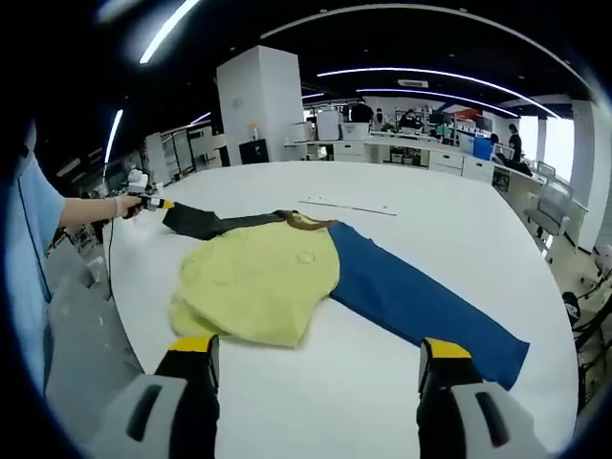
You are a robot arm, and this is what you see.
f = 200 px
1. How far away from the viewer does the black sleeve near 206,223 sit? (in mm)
The depth is 534 millimetres.
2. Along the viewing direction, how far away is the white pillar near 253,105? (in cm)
Its depth is about 233.6 centimetres.
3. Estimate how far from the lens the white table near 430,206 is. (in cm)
Maybe 50.2 centimetres.
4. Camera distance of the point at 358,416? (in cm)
It's roughly 14.0 centimetres from the lens.
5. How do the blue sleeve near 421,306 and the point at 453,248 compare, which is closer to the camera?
It looks like the blue sleeve near 421,306 is nearer.
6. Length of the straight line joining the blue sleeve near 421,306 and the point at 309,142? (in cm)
The distance is about 263.9 centimetres.
